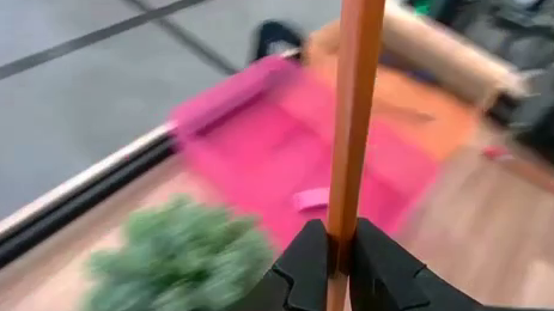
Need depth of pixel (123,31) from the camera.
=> 2.024 m
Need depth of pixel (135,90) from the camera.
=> 1.774 m
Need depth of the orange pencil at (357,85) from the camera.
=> 0.077 m
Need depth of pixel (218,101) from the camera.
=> 0.473 m
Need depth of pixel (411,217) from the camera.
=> 0.455 m
